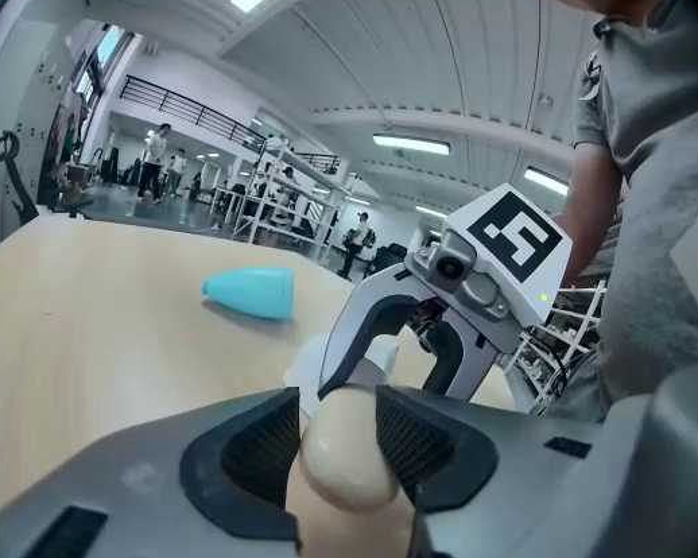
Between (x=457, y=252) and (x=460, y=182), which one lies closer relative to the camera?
(x=457, y=252)

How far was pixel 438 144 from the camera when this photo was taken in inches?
91.37

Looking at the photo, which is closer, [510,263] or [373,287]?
[510,263]

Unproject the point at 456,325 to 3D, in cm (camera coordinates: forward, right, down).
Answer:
(13.0, 7.3, 3.1)

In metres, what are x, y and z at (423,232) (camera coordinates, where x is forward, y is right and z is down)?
(5.184, 1.963, -1.226)

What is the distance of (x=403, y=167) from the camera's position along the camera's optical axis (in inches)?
166.53

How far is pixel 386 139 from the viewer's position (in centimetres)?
272.0

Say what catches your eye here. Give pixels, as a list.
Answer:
- high ribbed ceiling [342, 53]

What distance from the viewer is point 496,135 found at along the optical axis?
5.953 ft

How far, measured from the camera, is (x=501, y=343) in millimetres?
117

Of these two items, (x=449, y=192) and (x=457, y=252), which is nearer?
(x=457, y=252)

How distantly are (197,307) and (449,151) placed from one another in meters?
3.150

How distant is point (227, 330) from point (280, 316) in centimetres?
8.1

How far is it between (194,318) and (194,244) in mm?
384

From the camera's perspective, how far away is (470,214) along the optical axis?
12.9cm

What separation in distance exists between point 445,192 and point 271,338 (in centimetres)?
509.1

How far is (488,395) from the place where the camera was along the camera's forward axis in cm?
34.8

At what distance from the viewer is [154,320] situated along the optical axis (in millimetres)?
189
